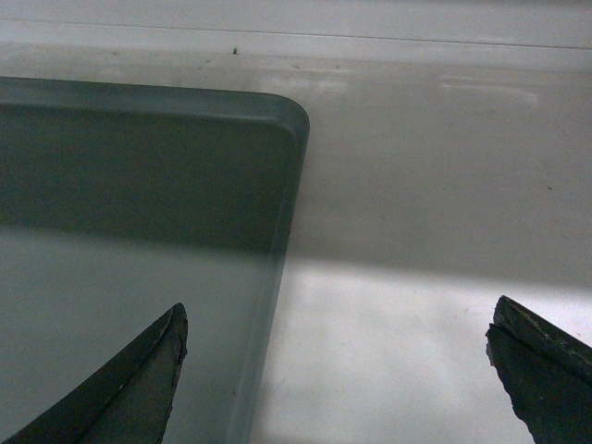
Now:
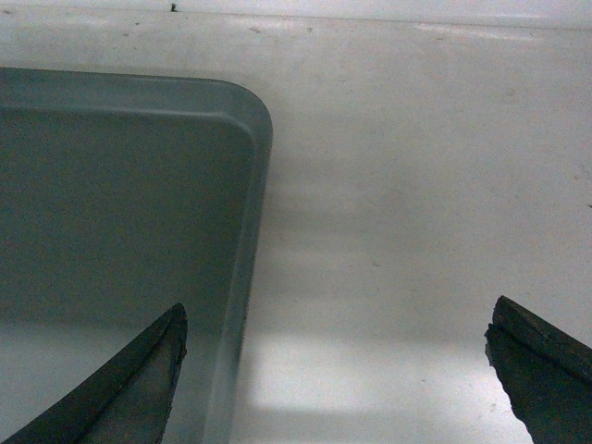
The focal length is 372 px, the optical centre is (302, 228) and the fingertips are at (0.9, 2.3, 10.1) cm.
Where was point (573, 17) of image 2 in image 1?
[542, 63]
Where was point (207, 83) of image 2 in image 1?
[261, 96]
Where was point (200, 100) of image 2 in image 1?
[256, 108]
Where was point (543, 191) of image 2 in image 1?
[514, 177]
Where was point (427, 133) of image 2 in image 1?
[426, 137]
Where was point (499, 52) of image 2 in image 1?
[483, 84]
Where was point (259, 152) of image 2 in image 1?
[299, 143]
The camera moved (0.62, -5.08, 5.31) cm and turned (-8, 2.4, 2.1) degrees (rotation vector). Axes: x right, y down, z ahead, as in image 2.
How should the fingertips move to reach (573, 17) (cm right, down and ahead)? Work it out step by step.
Same point in image 1: (542, 63)
Lens distortion: small
Without the rotation = (542, 63) rotated by (8, -2.4, -2.1) degrees = (530, -7)
Parallax in x = 530 - 573 = -43 px
Pixels from centre = 530 - 302 = 228 px
Depth = (focal length * move right - pixels from centre * move ahead) / parallax = (372 * 0.62 - 228 * 5.31) / (-43) = (230.64 - 1210.68) / (-43) = -980.04 / (-43) = 22.8 cm
Right of the camera ≈ 16.7 cm
Down from the camera ≈ -13.1 cm
From the fingertips = (right, down, depth) - fingertips = (16.7, -13.1, 22.8) - (0.9, 2.3, 10.1) = (15.8, -15.4, 12.7) cm
Between the fingers? no
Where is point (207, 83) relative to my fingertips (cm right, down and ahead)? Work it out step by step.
Same point in image 1: (261, 96)
Lens distortion: small
Without the rotation = (261, 96) rotated by (8, -2.4, -2.1) degrees = (236, 35)
Parallax in y = 35 - 83 = -48 px
Pixels from centre = 35 - 228 = -193 px
Depth = (focal length * move down - pixels from centre * move ahead) / parallax = (372 * (-5.08) - (-193) * 5.31) / (-48) = (-1889.76 - (-1024.83)) / (-48) = -864.93 / (-48) = 18.0 cm
Right of the camera = (x - centre x) * depth / focal length = (207 - 302) * 18.0 / 372 = -4.6 cm
Down from the camera = (y - centre y) * depth / focal length = (83 - 228) * 18.0 / 372 = -7.0 cm
From the fingertips = (right, down, depth) - fingertips = (-4.6, -7.0, 18.0) - (0.9, 2.3, 10.1) = (-5.5, -9.3, 7.9) cm
Between the fingers? no
